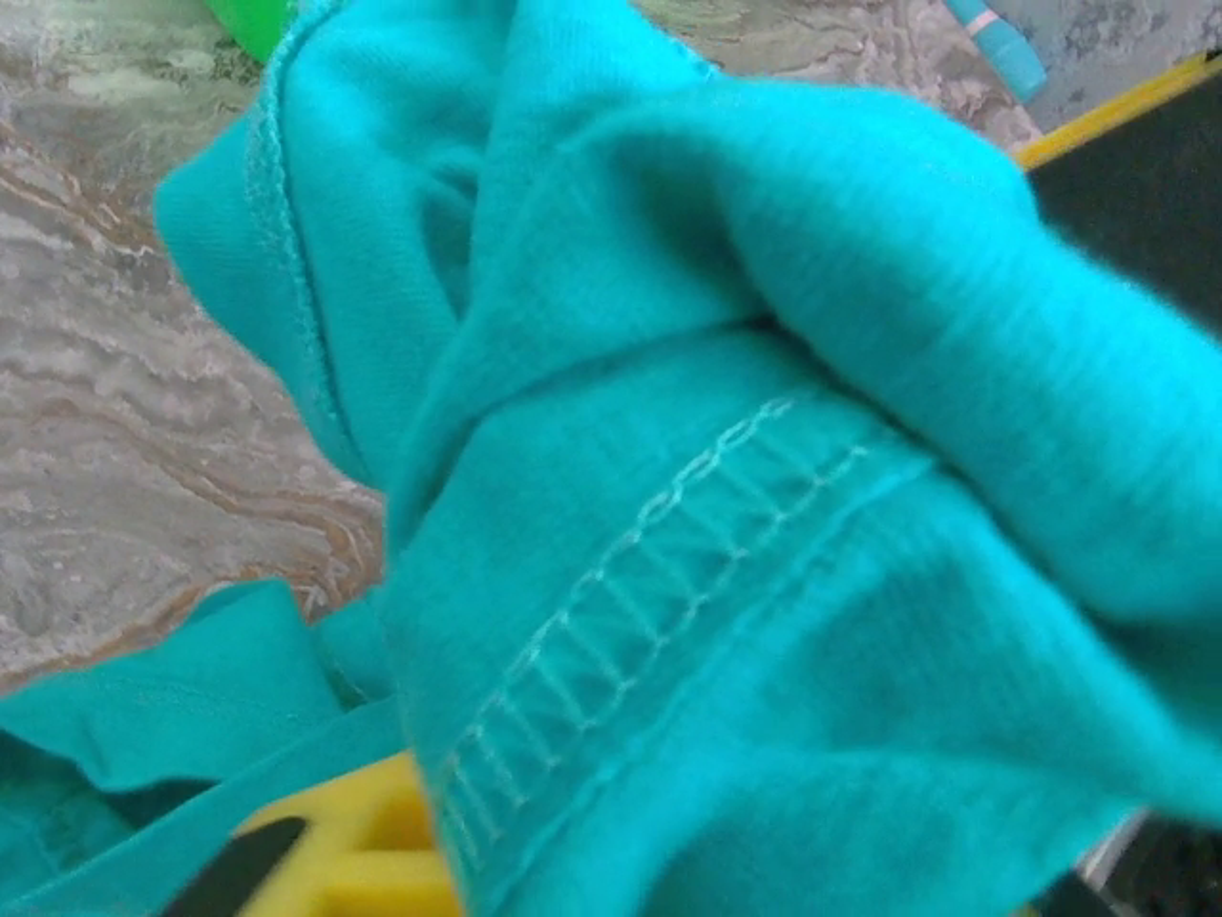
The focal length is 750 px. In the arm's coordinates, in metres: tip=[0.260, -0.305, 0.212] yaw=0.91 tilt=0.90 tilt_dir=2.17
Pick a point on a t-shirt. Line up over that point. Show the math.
T-shirt: pixel (764, 478)
Where the gripper would land: (630, 741)
Offset right in the picture ~ -0.008 m (measured parallel to the ground, though from here the point appears right of the landing spot)
Offset up in the picture ~ 0.017 m
Picture right, in the arm's axes = (cos(yaw), sin(yaw)) = (cos(0.91), sin(0.91)) = (0.614, 0.790)
Picture up, in the arm's axes = (-sin(yaw), cos(yaw)) = (-0.790, 0.614)
Move = offset right * picture right + offset up * picture up = -0.008 * (0.614, 0.790) + 0.017 * (-0.790, 0.614) = (-0.018, 0.004) m
Goal = tip + move = (0.260, -0.305) + (-0.018, 0.004) = (0.242, -0.301) m
Length of the move = sqrt((-0.018)**2 + 0.004**2) = 0.018 m
Already lined up (within 0.02 m)? 0.018 < 0.02, so yes
